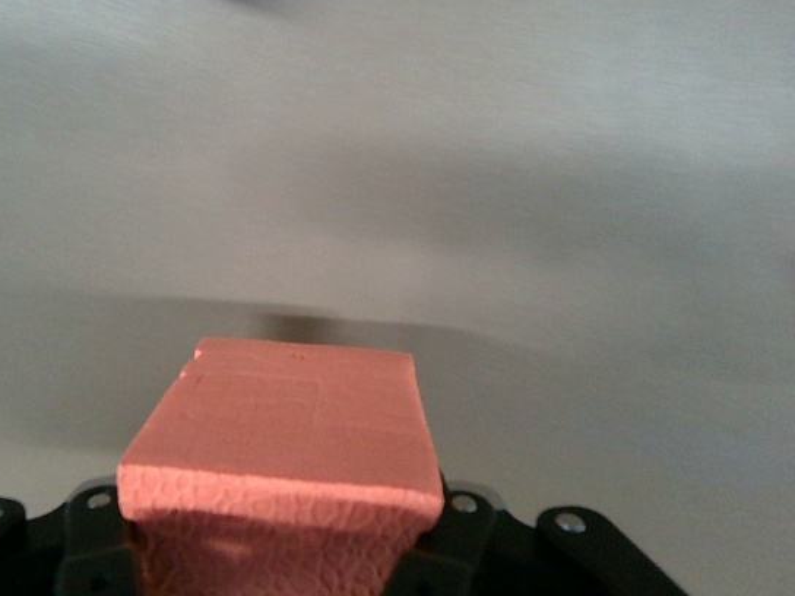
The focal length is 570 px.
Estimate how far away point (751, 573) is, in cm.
22.9
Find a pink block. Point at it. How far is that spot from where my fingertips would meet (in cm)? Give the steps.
Where the fingertips would meet: pixel (296, 465), depth ≈ 16.4 cm
Pink block: pixel (279, 472), depth ≈ 10.4 cm
Forward = object depth − fingertip depth = 10.4 − 16.4 = -6.0 cm
Right of the fingertips ≈ 0.1 cm
Down from the fingertips ≈ -2.2 cm
Distance = √(forward² + right² + down²) = √((-6.0)² + 0.1² + (-2.2)²) = 6.4 cm
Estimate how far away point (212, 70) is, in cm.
17.5
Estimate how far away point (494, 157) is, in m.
0.183
